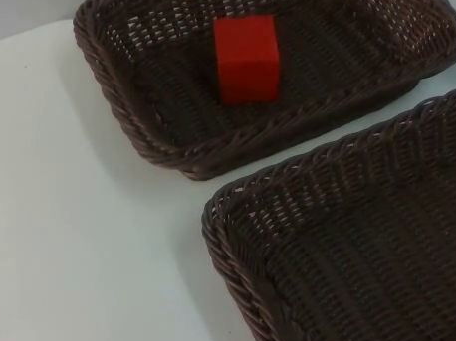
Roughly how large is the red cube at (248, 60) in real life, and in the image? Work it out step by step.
True size ≈ 6.7 cm
Edges: (244, 18), (252, 101)
Size in the image = √((252 - 244)² + (101 - 18)²) = 83 px
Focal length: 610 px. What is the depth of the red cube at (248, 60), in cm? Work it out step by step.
Distance from the camera = focal length × true size / size in the image = 610 × 6.7 / 83 = 49.2 cm
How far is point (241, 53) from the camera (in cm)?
48.5
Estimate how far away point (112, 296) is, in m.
0.452
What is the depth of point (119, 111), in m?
0.449
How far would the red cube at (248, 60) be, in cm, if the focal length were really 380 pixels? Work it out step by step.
Distance from the camera = focal length × true size / size in the image = 380 × 6.7 / 83 = 30.7 cm
